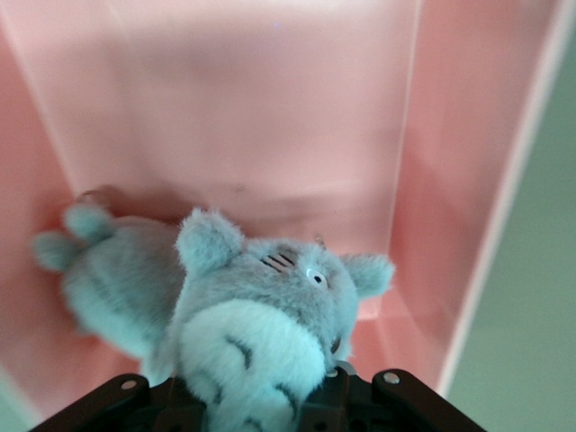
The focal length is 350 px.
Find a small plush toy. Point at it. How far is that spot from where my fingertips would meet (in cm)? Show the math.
Where the fingertips would meet: at (267, 344), depth ≈ 16.4 cm
Small plush toy: at (266, 310), depth ≈ 10.2 cm
Forward = object depth − fingertip depth = 10.2 − 16.4 = -6.2 cm
Right of the fingertips ≈ 0.4 cm
Down from the fingertips ≈ -3.2 cm
Straight-line distance = √(forward² + right² + down²) = √((-6.2)² + 0.4² + (-3.2)²) = 7.0 cm
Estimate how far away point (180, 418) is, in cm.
8.7
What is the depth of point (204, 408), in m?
0.095
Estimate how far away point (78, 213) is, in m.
0.197
